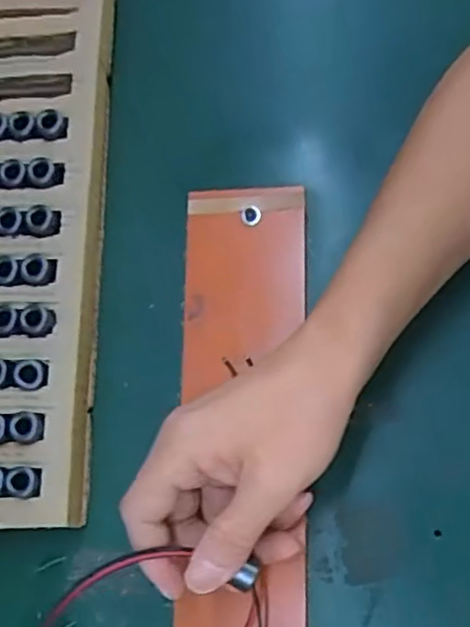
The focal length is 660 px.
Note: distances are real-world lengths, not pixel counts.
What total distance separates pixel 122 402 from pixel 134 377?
17 mm

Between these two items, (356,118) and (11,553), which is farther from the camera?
(356,118)

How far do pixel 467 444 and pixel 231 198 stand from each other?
0.205m

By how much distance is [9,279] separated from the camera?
0.409 meters

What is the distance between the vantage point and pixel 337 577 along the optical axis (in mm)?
341

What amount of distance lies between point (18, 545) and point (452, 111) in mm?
332

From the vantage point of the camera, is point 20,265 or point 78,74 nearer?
point 20,265

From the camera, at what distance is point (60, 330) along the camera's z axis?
0.397 m

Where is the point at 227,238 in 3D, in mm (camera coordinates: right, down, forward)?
(-3, -41, 420)

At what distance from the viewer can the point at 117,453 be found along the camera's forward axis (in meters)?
0.394

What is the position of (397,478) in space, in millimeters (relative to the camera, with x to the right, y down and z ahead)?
(93, 95, 360)

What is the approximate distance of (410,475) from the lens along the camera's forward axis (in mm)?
360

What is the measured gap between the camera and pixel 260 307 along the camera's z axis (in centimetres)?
39.4

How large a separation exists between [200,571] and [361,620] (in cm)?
10.1

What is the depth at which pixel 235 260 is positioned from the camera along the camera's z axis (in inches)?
16.31

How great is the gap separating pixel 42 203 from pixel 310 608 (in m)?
0.284

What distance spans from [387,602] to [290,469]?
0.365 feet

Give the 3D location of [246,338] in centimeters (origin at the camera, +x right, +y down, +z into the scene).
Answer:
(0.8, 1.7, 38.5)

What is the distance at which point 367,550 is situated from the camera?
1.131 feet

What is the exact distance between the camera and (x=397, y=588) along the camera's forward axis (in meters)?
0.335
